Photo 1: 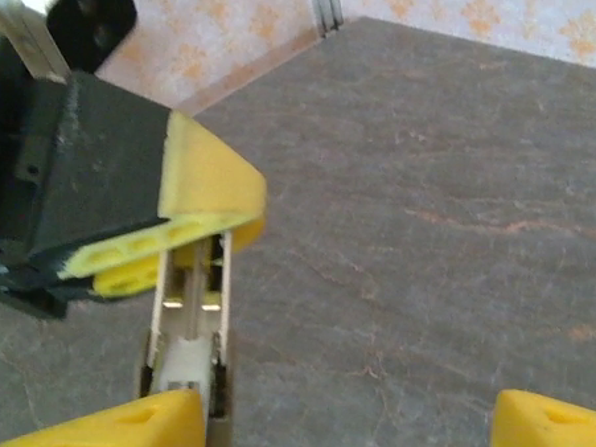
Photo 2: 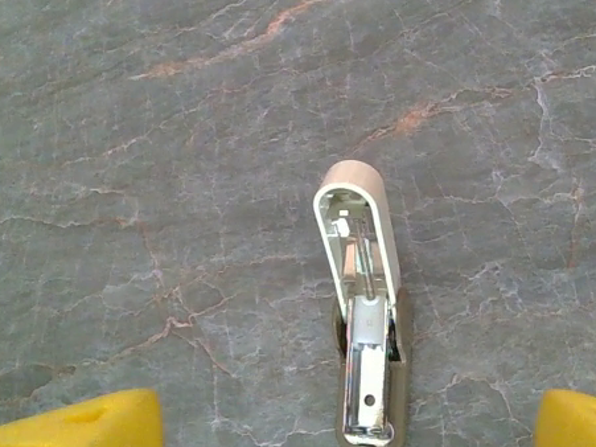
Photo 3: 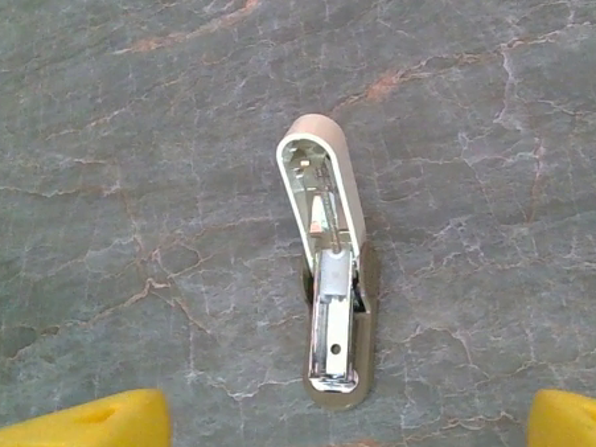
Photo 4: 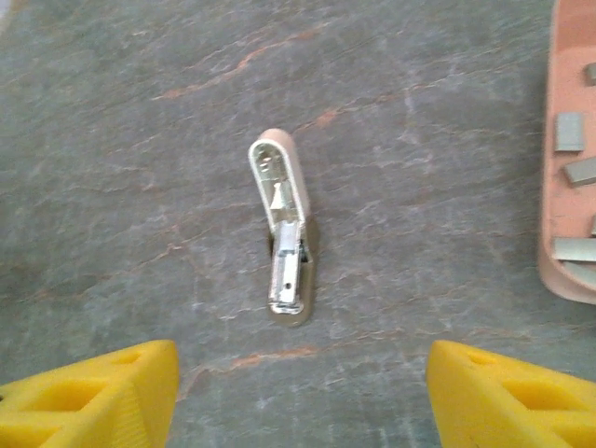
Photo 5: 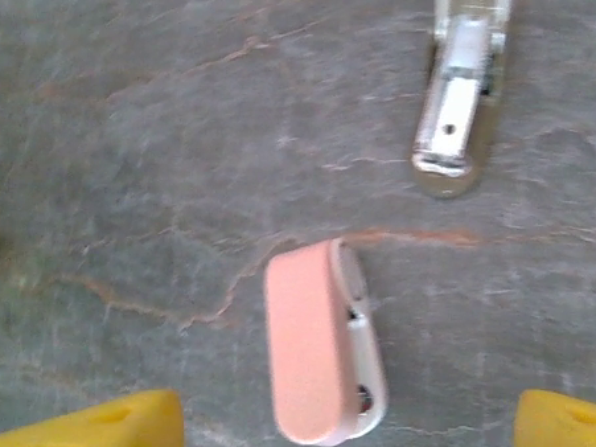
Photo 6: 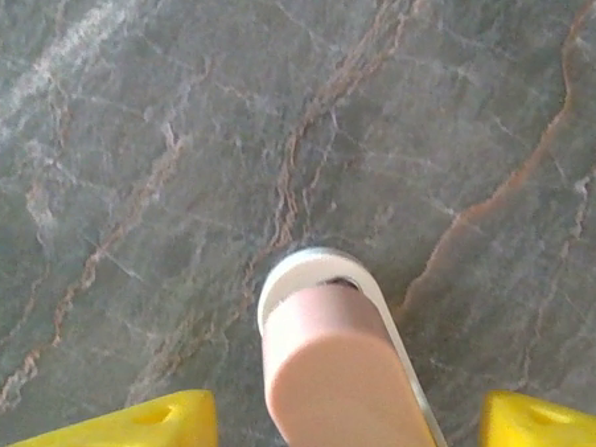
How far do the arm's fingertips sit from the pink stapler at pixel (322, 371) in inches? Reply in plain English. I estimate 0.8 inches.
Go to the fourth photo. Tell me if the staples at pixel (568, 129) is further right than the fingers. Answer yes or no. Yes
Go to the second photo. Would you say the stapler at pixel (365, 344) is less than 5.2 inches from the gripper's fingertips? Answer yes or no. Yes
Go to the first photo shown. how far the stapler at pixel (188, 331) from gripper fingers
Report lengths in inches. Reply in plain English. 3.1 inches, roughly.
